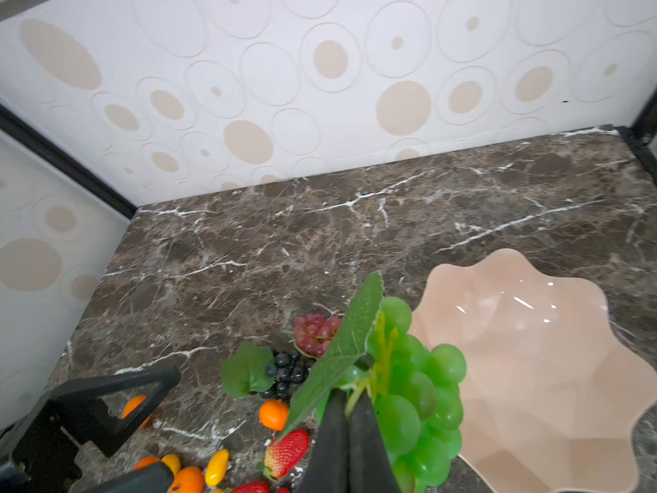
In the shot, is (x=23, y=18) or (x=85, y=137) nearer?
(x=23, y=18)

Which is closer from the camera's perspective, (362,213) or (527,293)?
(527,293)

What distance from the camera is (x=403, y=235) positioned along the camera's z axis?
0.494 metres

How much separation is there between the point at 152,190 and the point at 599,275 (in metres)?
0.959

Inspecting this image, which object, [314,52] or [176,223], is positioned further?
[176,223]

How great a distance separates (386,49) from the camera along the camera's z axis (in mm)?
441

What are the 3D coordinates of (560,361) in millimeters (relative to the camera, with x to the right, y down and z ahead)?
(284, 131, 315)

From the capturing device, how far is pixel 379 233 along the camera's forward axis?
1.679ft

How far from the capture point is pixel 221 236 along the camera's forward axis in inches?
25.23

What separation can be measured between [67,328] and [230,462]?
21.81 inches

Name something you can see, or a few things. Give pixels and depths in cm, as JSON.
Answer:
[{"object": "fruit bowl", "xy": [554, 362], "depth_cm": 31.8}]

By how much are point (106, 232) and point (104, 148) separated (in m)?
0.225

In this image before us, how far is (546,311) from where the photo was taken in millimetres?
333

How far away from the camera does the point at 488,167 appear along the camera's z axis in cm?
50.7

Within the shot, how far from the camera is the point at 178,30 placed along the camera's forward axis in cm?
46.0

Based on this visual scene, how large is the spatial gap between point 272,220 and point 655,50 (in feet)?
2.316

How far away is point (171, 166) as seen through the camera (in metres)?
0.698

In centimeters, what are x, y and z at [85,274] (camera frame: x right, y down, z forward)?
(-59.7, 6.5, 73.3)
